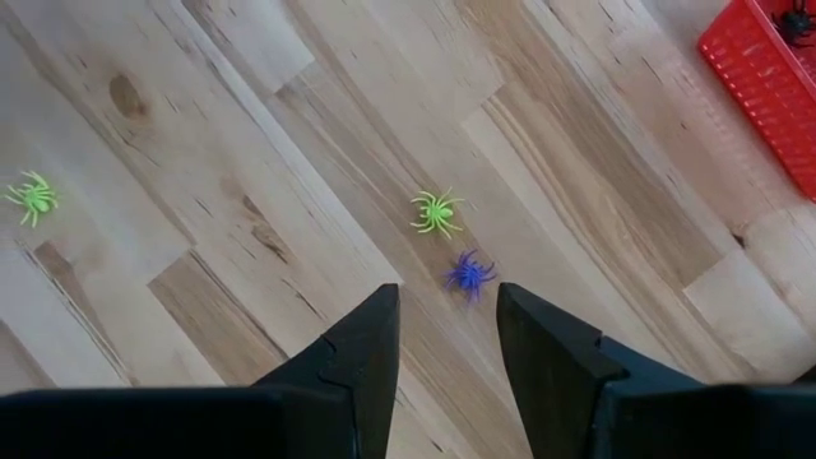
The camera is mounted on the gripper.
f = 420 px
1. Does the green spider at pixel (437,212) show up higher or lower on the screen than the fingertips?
In the picture, the green spider at pixel (437,212) appears higher than the fingertips.
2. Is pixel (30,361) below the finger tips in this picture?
Yep.
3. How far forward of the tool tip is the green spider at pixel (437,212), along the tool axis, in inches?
6.0 inches in the pointing direction.
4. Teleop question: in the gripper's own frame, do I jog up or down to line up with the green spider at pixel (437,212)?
It's down.
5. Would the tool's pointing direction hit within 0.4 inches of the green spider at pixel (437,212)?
Nope.
